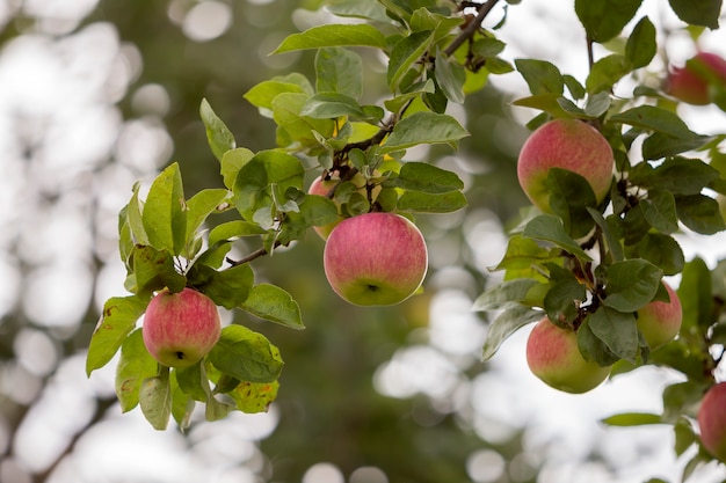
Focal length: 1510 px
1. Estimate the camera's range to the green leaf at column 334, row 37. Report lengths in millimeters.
1029 mm
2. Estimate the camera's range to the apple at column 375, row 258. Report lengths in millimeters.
1000 mm
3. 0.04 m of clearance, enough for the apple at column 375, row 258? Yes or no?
no
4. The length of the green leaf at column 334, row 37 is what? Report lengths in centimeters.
7.3 cm
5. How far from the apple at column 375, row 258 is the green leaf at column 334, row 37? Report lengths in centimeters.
15.6 cm
